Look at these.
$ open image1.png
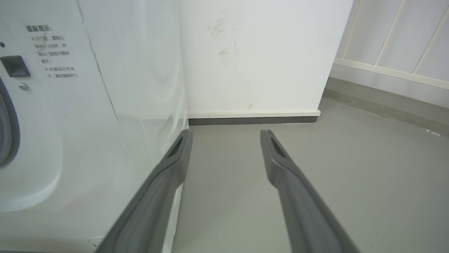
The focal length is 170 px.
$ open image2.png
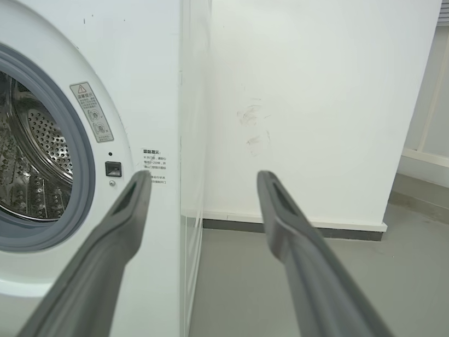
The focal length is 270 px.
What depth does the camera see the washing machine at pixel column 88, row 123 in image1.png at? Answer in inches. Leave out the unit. 7.6
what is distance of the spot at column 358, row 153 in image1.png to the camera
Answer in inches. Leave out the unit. 30.2
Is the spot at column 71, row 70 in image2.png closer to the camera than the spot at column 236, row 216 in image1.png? yep
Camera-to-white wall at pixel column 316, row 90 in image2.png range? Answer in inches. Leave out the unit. 36.4
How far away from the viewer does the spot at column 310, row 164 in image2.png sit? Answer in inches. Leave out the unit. 39.7
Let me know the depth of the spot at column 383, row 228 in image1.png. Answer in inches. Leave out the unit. 19.2
